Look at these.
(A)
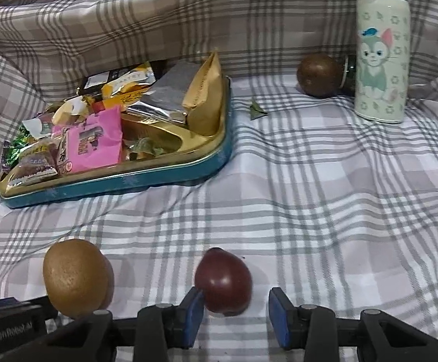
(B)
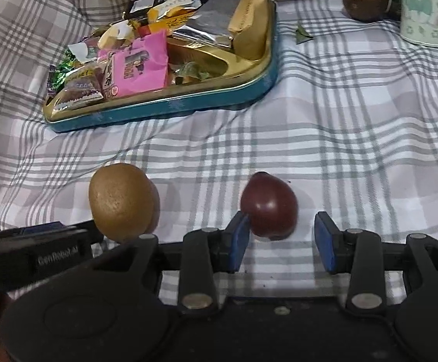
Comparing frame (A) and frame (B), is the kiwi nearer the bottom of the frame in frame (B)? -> No
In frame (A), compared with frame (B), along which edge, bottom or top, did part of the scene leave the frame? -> Bottom
